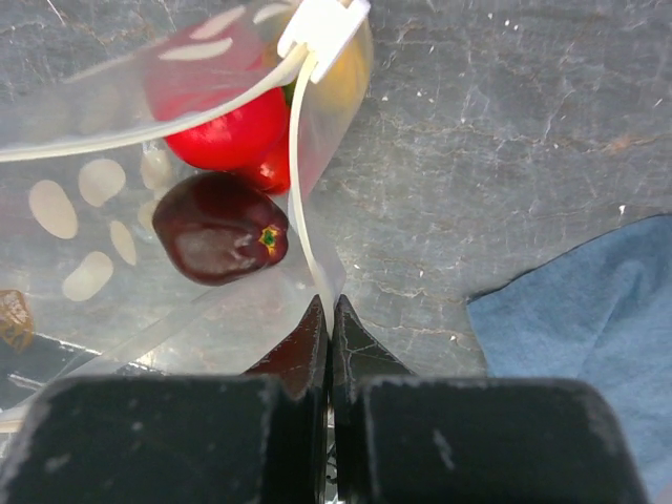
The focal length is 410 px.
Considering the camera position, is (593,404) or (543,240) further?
(543,240)

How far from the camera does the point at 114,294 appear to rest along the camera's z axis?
1.302 feet

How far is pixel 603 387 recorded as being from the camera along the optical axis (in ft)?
1.32

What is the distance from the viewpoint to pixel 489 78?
311 mm

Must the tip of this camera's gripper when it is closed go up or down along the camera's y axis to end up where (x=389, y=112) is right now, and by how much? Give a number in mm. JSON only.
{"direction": "up", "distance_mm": 127}

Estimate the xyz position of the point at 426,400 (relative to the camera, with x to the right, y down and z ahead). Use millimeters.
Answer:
(7, 12, 33)

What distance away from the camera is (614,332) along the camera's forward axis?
1.162 feet

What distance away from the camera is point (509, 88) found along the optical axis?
1.028 ft

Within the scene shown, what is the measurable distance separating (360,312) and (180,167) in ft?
0.68

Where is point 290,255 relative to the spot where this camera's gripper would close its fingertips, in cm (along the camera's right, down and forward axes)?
(-3.9, -1.5, 21.9)

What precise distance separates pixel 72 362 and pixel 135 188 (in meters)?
0.20

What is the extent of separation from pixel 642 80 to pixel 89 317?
1.724 ft

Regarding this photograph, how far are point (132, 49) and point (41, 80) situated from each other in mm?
79

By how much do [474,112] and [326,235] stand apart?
0.16 meters

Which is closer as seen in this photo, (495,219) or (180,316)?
(495,219)

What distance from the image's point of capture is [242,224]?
0.802 ft

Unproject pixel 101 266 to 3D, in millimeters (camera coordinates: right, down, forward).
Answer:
(-222, 12, 386)

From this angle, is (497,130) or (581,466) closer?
(581,466)

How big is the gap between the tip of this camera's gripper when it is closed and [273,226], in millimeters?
118

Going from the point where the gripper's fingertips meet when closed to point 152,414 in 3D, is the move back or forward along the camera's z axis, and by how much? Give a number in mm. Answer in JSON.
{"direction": "back", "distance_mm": 117}

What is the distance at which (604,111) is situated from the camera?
31.8cm

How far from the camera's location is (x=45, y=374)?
41.5 centimetres

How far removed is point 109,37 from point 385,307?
31.6 cm

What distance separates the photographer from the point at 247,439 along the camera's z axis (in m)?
0.03

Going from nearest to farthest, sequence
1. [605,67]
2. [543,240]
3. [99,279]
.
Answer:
1. [605,67]
2. [543,240]
3. [99,279]

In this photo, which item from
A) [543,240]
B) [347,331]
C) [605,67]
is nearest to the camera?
[347,331]

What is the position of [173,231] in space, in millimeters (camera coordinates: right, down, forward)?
(-97, -13, 245)
